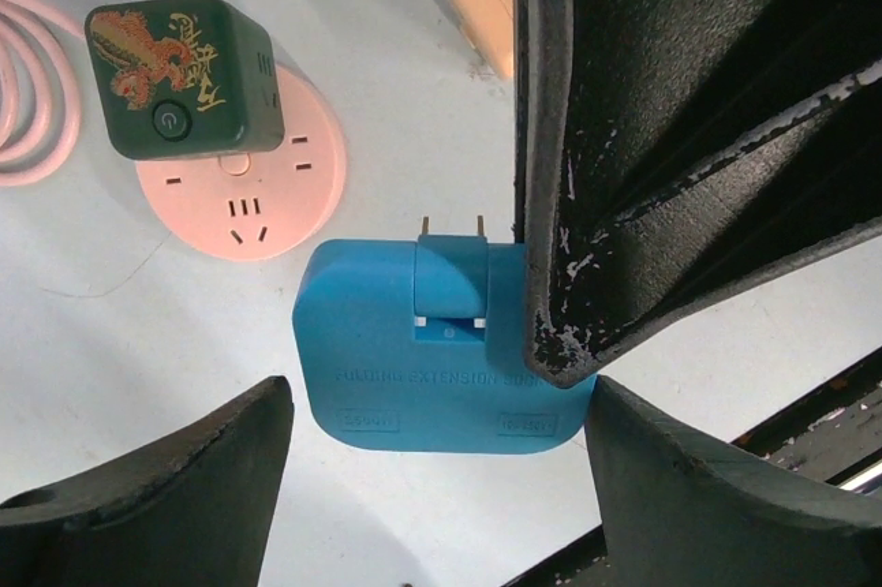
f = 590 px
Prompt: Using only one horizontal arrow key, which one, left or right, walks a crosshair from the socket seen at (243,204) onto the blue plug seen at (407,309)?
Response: right

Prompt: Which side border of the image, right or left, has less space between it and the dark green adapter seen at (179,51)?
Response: left

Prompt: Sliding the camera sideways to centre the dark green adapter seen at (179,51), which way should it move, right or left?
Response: left

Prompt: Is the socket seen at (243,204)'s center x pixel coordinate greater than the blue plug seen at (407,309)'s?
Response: no

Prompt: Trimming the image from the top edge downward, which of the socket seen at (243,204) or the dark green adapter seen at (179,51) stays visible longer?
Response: the socket

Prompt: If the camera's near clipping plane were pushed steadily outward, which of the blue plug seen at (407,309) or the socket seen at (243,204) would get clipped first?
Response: the blue plug

